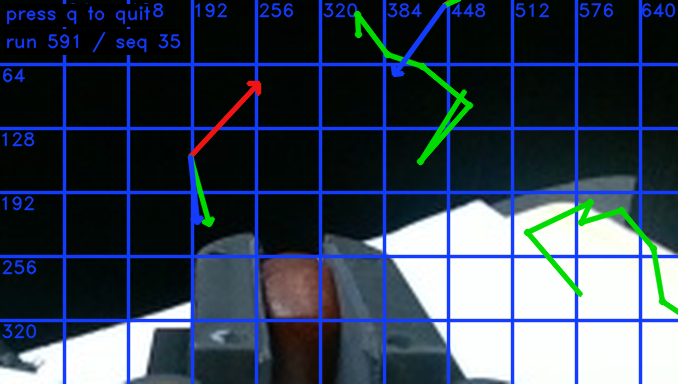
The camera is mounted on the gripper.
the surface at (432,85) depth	1220 millimeters
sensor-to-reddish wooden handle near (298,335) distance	91 millimeters
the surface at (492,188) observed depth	1404 millimeters
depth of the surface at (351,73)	1127 millimeters
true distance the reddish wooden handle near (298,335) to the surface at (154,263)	1057 millimeters
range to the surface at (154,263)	1099 millimeters
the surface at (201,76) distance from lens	1004 millimeters
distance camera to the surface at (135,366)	427 millimeters
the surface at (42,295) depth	1023 millimeters
